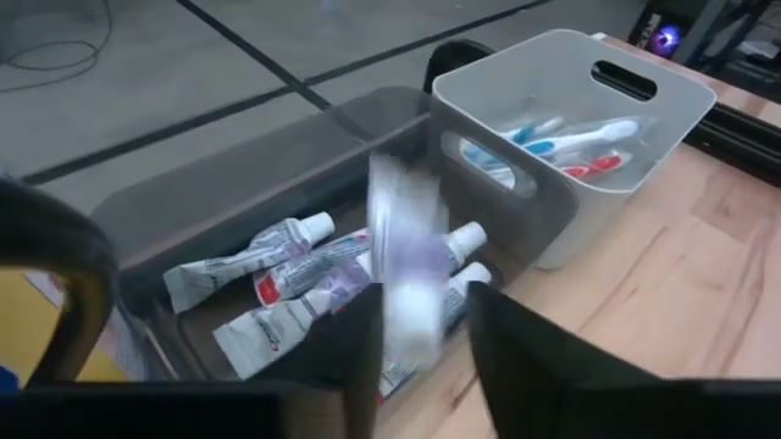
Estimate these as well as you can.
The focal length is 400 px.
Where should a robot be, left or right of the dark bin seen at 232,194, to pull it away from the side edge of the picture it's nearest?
right
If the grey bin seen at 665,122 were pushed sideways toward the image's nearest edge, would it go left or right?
right
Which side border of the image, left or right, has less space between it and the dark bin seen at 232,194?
left
